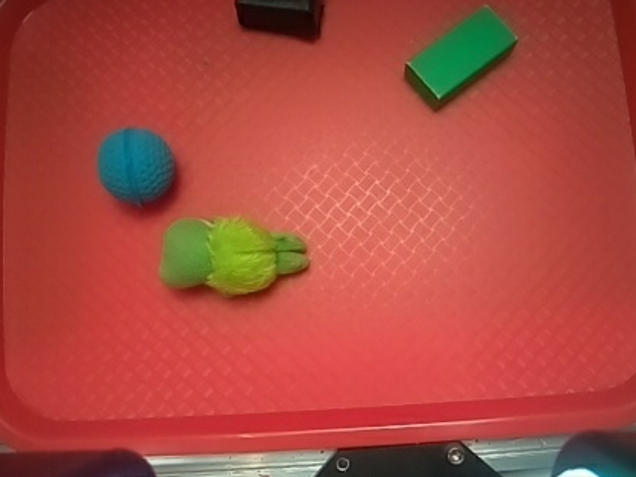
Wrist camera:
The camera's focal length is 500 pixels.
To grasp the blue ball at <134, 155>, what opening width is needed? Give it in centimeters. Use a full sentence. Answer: From the image, the width of the blue ball at <134, 155> is estimated at 3.8 cm.
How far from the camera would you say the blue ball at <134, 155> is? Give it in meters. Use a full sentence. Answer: From the viewpoint of this photo, the blue ball at <134, 155> is 0.255 m away.
